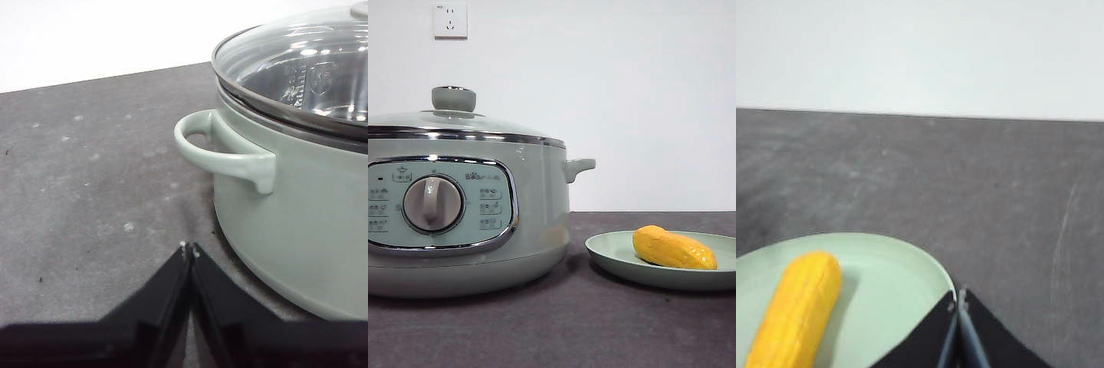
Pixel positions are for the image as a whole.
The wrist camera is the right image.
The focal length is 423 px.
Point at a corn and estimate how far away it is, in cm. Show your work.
Position in the image: (795, 318)
Edges: (766, 312), (823, 333)
Size in the image = √((823 - 766)² + (333 - 312)²) = 61 px
True size ≈ 4.0 cm
Depth = focal length × true size / size in the image = 423 × 4.0 / 61 = 27.7 cm
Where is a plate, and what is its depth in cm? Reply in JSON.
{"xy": [894, 277], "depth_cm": 35.7}
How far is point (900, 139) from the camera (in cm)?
68.5
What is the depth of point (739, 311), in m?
0.327
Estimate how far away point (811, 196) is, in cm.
50.7
